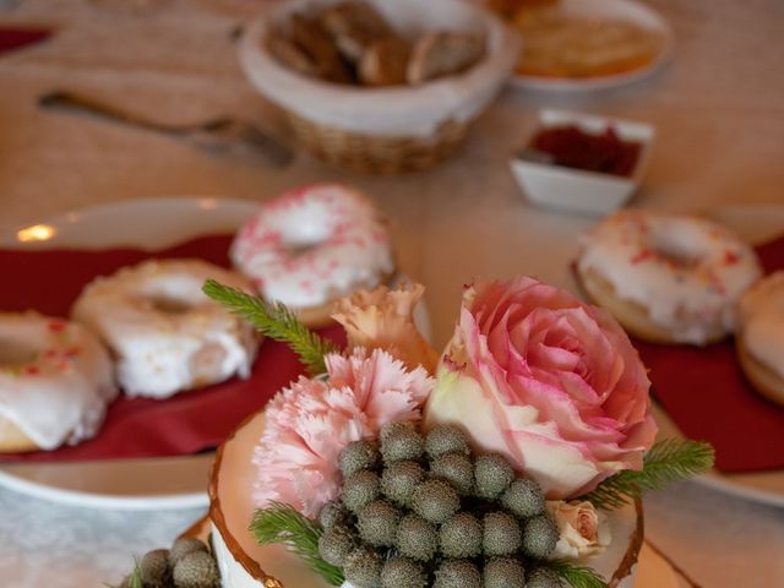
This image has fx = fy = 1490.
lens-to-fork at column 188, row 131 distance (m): 0.924
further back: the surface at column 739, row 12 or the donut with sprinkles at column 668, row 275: surface at column 739, row 12
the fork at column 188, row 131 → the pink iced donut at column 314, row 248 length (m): 0.190
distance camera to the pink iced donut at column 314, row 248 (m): 0.773
